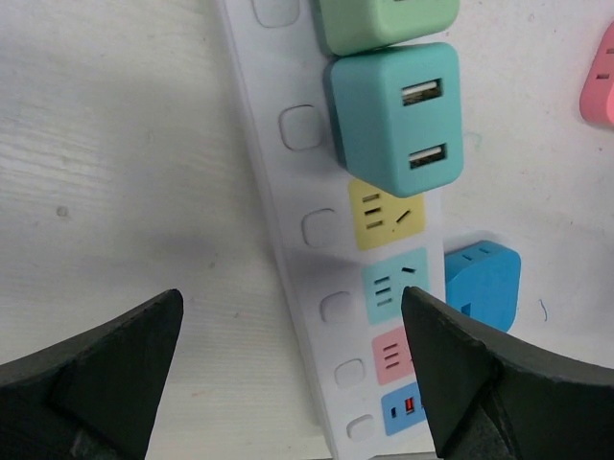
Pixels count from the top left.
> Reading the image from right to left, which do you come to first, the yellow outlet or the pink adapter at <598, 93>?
The pink adapter
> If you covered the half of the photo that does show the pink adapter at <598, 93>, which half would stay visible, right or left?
Left
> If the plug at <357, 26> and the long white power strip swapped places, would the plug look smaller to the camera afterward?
Yes
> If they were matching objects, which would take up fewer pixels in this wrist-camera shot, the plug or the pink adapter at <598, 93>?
The pink adapter
